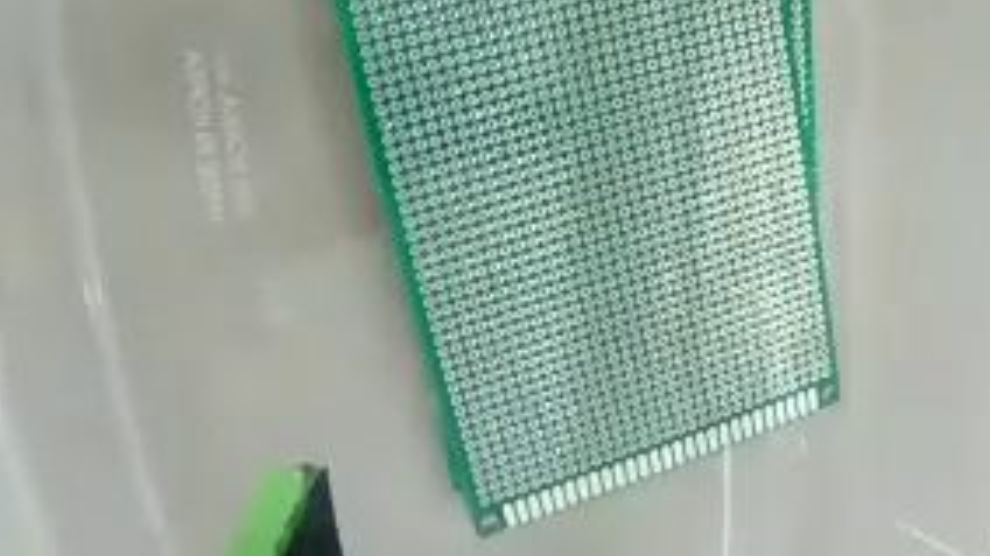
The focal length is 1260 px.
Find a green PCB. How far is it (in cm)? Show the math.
Pixel: (568, 26)
Edges: (388, 205), (802, 104)
Apparent span = √((802 - 388)² + (205 - 104)²) = 426 px
Actual span ≈ 8.0 cm
Distance = focal length × actual span / apparent span = 1260 × 8.0 / 426 = 23.7 cm
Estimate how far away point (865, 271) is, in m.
0.256
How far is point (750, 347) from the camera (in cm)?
24.8
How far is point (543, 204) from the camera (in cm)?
22.4
